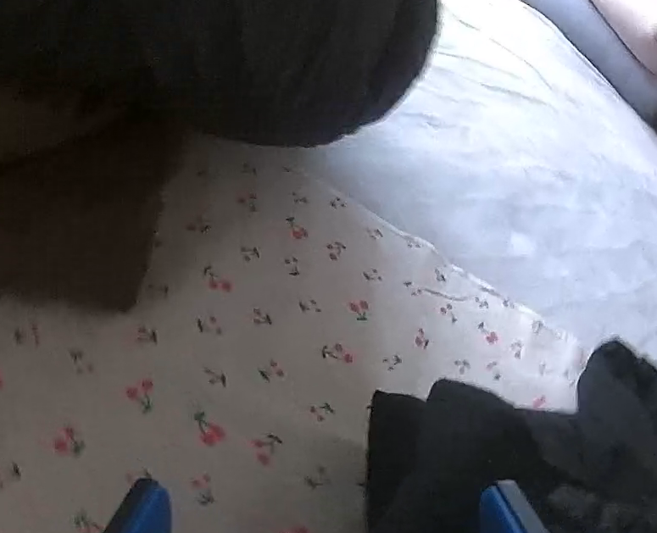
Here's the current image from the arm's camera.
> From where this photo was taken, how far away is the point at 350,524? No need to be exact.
8 inches
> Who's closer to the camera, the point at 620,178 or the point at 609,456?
the point at 609,456
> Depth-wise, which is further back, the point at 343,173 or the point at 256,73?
the point at 343,173
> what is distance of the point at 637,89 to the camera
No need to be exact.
46 inches
